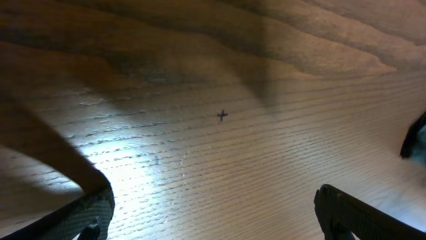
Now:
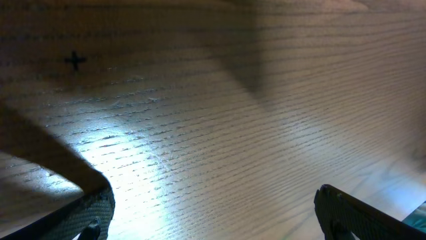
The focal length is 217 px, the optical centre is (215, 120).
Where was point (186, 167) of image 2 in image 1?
[262, 186]
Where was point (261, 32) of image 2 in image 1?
[325, 91]
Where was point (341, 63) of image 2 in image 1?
[373, 108]
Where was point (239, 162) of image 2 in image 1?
[294, 183]
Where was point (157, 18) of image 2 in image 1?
[269, 87]
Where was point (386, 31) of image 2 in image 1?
[407, 84]
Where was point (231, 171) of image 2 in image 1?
[288, 190]
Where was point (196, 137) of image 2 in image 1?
[272, 164]
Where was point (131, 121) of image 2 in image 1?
[239, 153]
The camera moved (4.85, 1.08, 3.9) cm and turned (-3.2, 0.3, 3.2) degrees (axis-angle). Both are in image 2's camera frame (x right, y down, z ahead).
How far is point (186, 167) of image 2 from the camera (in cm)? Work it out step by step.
Match in image 1: (262, 186)
Lens distortion: small
Without the rotation = (262, 186) rotated by (3.2, -0.3, -3.2) degrees = (263, 170)
Disparity in x = 263 - 186 = 77 px
Pixels from centre = 263 - 215 = 48 px
Depth = (focal length · move right - pixels from centre · move ahead) / disparity = (217 · 4.85 - 48 · 3.9) / 77 = (1052.45 - 187.2) / 77 = 865.25 / 77 = 11.2 cm
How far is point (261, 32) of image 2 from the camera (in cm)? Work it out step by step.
Match in image 1: (325, 91)
Lens distortion: small
Without the rotation = (325, 91) rotated by (3.2, -0.3, -3.2) degrees = (323, 73)
Disparity in x = 323 - 261 = 62 px
Pixels from centre = 323 - 215 = 108 px
Depth = (focal length · move right - pixels from centre · move ahead) / disparity = (217 · 4.85 - 108 · 3.9) / 62 = (1052.45 - 421.2) / 62 = 631.25 / 62 = 10.2 cm
